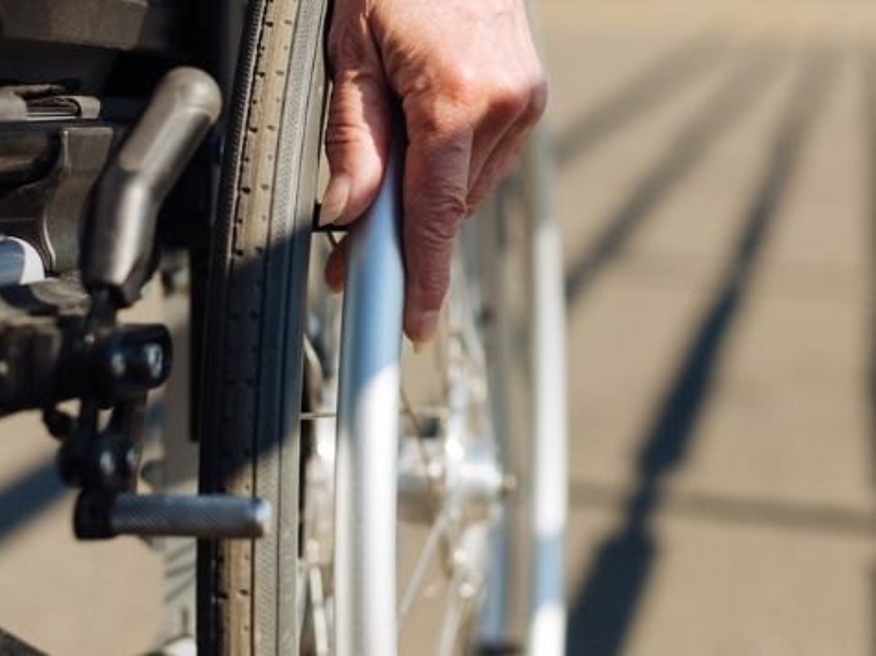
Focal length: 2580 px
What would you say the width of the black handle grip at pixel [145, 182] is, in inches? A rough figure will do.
approx. 1 in
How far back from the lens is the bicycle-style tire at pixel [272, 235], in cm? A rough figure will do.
approx. 101 cm
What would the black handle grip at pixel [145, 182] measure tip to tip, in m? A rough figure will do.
approx. 0.09 m
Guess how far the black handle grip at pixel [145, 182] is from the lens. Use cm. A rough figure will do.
approx. 92 cm
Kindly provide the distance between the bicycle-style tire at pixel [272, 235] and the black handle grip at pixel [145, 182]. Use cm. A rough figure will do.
approx. 11 cm
